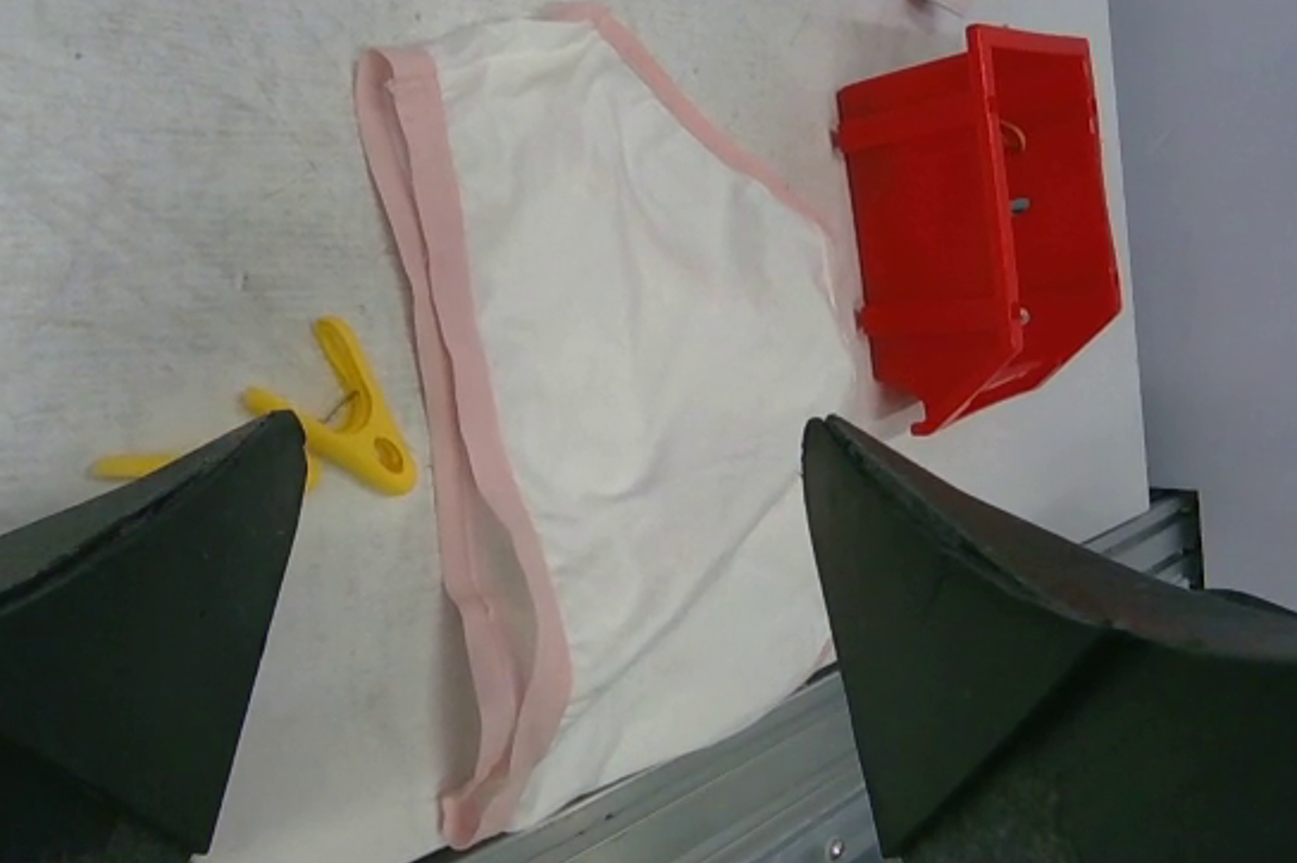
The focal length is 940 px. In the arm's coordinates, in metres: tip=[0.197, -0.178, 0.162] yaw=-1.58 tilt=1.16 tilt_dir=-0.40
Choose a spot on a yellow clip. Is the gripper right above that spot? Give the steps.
Yellow clip: pixel (368, 446)
Spot straight below the gripper: (227, 434)
Offset right in the image ≈ 0.036 m
Offset up in the image ≈ -0.003 m
Image right, in the arm's axes = (cos(yaw), sin(yaw)) = (cos(-1.58), sin(-1.58)) = (-0.009, -1.000)
Image up, in the arm's axes = (-sin(yaw), cos(yaw)) = (1.000, -0.009)
Move = offset right * image right + offset up * image up = 0.036 * (-0.009, -1.000) + (-0.003) * (1.000, -0.009) = (-0.003, -0.036) m
Target = tip + move = (0.197, -0.178) + (-0.003, -0.036) = (0.194, -0.214) m
Distance to move = sqrt((-0.003)^2 + (-0.036)^2) = 0.036 m
Lined up (within 0.02 m)? 0.036 >= 0.02, so no
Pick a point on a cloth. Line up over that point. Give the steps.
Cloth: pixel (633, 344)
Spot straight below the gripper: (227, 434)
Offset right in the image ≈ 0.149 m
Offset up in the image ≈ 0.037 m
Image right, in the arm's axes = (cos(yaw), sin(yaw)) = (cos(-1.58), sin(-1.58)) = (-0.009, -1.000)
Image up, in the arm's axes = (-sin(yaw), cos(yaw)) = (1.000, -0.009)
Move = offset right * image right + offset up * image up = 0.149 * (-0.009, -1.000) + 0.037 * (1.000, -0.009) = (0.036, -0.149) m
Target = tip + move = (0.197, -0.178) + (0.036, -0.149) = (0.233, -0.327) m
Distance to move = sqrt(0.036^2 + (-0.149)^2) = 0.153 m
Lined up before moving (within 0.02 m)? 0.153 >= 0.02, so no
